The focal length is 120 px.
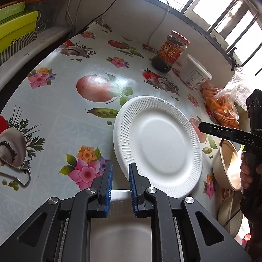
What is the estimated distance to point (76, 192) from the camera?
0.115 meters

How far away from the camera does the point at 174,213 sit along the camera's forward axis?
0.065 meters

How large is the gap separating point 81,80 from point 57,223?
210 millimetres

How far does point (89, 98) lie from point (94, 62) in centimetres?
11.5

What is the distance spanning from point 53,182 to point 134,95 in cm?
19.7

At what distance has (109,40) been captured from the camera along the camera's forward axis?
1.095ft

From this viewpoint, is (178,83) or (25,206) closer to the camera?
(25,206)

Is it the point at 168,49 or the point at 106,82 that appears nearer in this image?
the point at 106,82

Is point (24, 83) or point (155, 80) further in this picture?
point (155, 80)

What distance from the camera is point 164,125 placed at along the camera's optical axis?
0.216m

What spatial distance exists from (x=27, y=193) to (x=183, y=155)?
24.5 cm

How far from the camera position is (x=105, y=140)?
0.530 feet

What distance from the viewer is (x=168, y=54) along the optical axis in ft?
0.965

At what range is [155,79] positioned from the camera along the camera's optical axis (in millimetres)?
302

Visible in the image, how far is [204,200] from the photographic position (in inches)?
7.37

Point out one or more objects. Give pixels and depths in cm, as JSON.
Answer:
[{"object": "white foam plate", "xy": [158, 145], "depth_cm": 19.6}]

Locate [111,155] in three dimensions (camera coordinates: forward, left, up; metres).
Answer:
(0.156, 0.025, -0.031)

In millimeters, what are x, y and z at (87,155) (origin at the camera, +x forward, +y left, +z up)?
(142, 52, -30)
